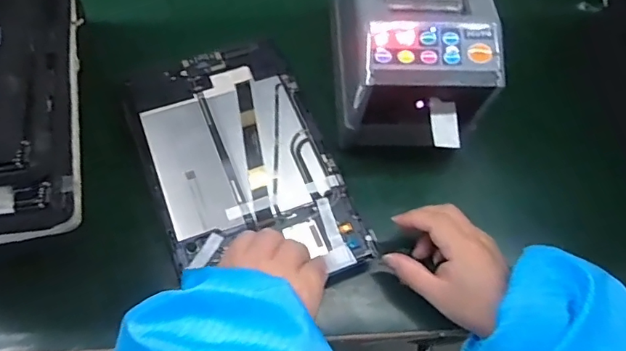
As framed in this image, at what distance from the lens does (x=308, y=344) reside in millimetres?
297

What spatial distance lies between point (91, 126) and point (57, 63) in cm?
9.6

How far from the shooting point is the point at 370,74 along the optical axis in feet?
1.184

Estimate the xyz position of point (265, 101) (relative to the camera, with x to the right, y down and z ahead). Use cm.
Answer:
(-4.4, -6.9, 46.1)

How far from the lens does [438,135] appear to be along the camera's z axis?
1.257 feet

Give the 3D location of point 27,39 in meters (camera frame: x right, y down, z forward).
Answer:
(-0.173, -0.082, 0.302)

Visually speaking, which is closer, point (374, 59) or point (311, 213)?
point (374, 59)

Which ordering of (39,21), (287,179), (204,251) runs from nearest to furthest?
(39,21) < (204,251) < (287,179)

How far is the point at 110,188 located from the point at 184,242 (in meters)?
0.099

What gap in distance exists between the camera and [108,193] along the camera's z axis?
1.435ft

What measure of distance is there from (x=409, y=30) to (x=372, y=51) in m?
0.033

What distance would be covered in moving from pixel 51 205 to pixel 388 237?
0.266 m

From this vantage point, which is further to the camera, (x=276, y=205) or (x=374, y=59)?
(x=276, y=205)

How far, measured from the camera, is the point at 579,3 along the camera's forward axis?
584 mm

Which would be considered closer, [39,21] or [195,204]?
[39,21]

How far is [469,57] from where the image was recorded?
368 mm

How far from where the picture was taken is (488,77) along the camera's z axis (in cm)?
36.7

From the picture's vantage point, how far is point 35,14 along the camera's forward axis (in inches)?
12.58

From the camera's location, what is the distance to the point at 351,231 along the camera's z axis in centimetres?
40.5

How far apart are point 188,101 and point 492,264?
11.52 inches

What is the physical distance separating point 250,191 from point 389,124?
131 mm

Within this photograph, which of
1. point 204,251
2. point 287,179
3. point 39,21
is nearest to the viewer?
point 39,21

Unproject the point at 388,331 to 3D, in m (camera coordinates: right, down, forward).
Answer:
(0.060, 0.124, 0.396)
